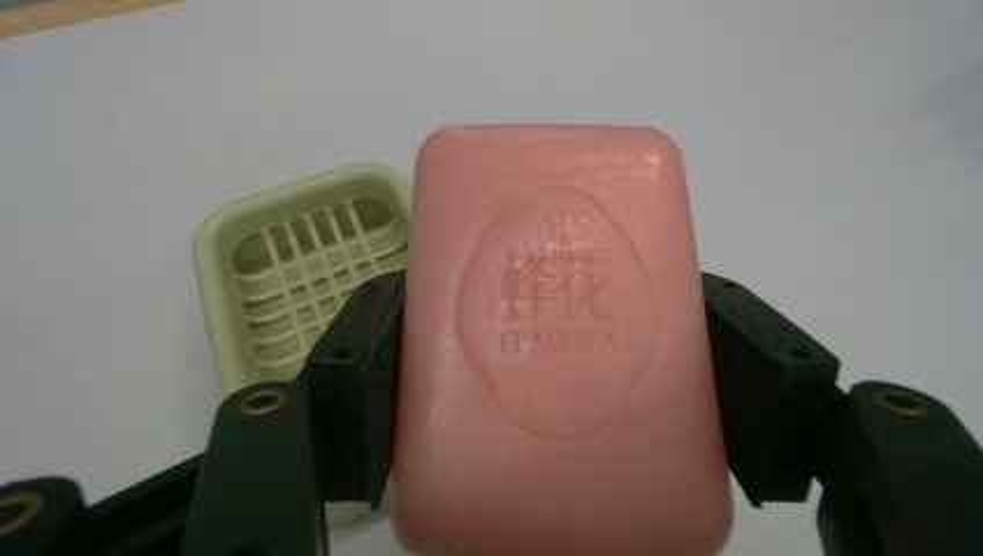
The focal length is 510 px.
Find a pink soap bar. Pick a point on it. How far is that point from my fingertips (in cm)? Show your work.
Where the fingertips would meet: at (534, 311), depth ≈ 11.4 cm
Pink soap bar: at (562, 459), depth ≈ 6.7 cm
Ahead = object depth - fingertip depth = 6.7 - 11.4 = -4.7 cm
Right of the fingertips ≈ 0.0 cm
Down from the fingertips ≈ 1.7 cm
Total distance = √(ahead² + right² + down²) = √((-4.7)² + 0.0² + 1.7²) = 5.0 cm
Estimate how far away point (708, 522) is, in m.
0.067
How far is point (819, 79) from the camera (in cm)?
29.7
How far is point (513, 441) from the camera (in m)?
0.067
